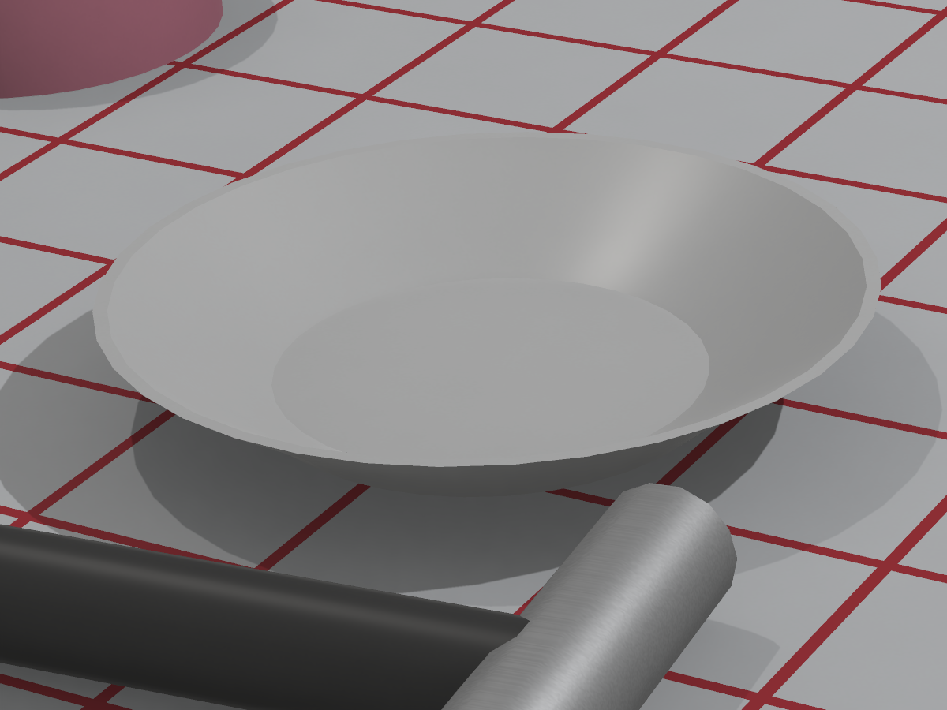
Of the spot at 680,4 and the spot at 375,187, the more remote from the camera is the spot at 680,4.
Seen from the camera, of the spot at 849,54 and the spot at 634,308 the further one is the spot at 849,54.
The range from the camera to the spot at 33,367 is 83.3 centimeters.
